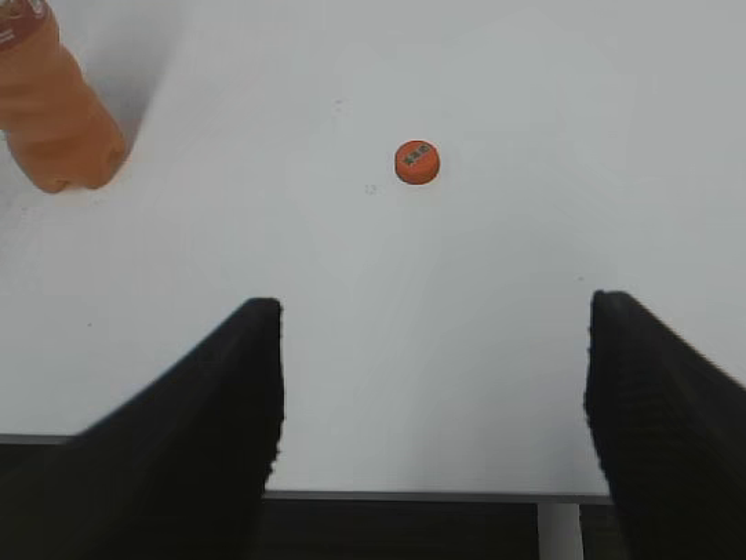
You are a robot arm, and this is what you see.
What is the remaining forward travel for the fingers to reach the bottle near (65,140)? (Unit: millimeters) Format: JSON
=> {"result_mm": 305}
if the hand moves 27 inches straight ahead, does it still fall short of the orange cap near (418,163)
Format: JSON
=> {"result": false}
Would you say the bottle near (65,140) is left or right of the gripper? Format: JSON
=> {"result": "left"}
